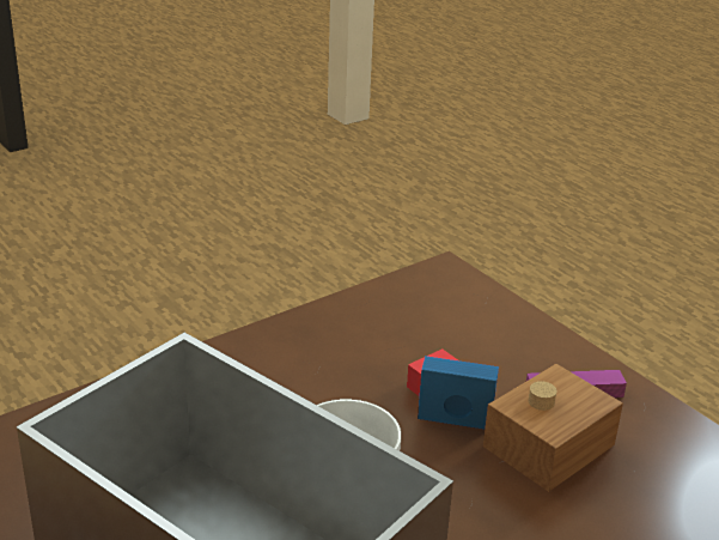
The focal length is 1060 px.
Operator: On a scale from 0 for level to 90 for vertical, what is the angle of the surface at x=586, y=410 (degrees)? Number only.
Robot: 0
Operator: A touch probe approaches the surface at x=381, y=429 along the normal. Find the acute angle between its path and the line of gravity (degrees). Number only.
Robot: 88
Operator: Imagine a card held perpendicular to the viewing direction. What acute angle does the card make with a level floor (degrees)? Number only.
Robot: 59
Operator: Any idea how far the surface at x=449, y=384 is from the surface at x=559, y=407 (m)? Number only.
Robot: 0.10
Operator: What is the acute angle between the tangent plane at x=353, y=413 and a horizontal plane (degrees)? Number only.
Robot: 89
